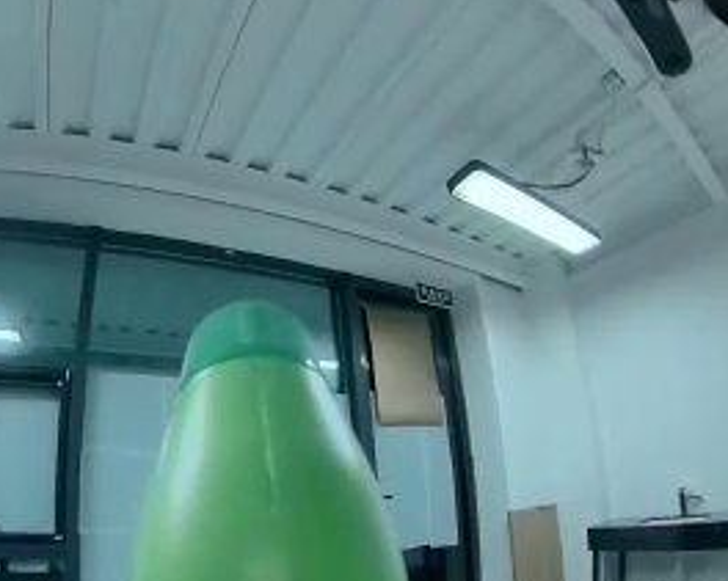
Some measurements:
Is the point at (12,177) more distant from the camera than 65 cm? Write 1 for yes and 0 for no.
1
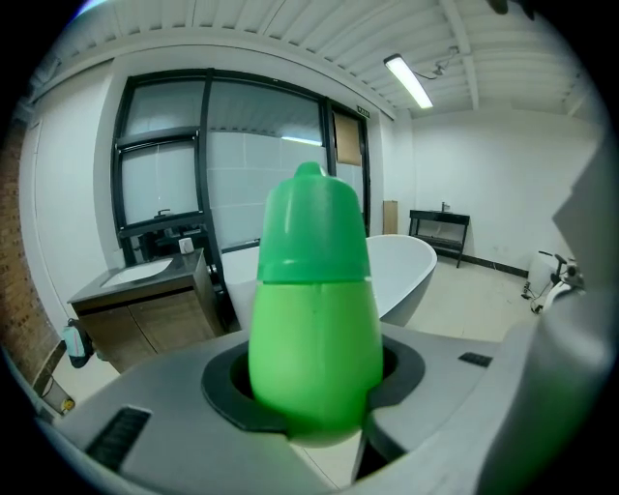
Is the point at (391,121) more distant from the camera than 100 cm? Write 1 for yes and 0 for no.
1
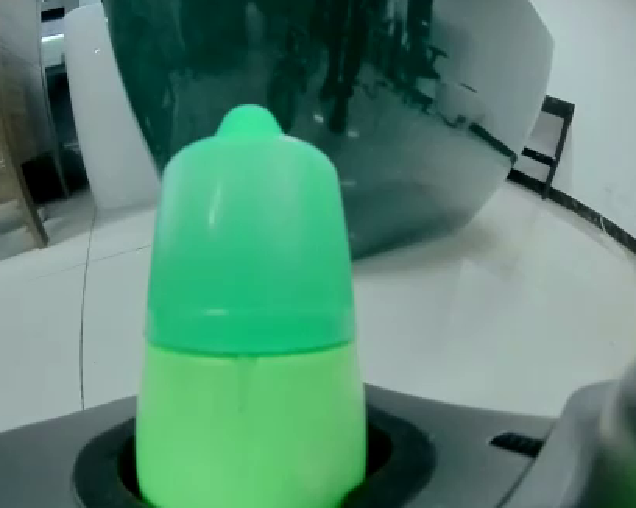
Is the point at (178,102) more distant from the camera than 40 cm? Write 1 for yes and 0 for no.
0
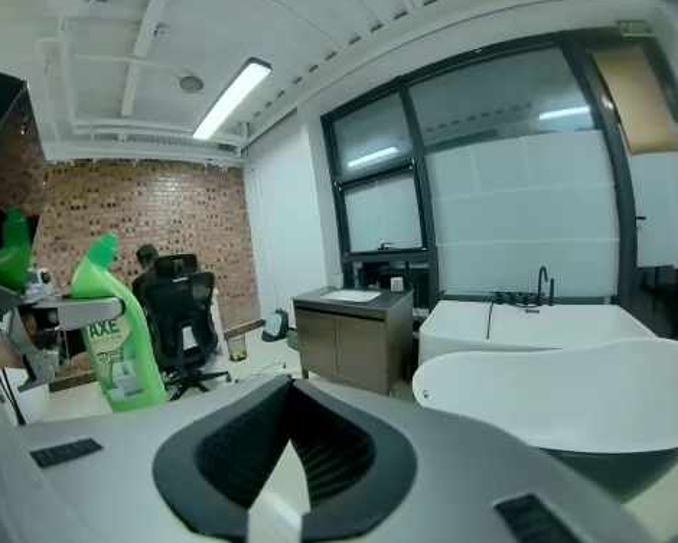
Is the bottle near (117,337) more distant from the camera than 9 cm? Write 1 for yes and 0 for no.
1
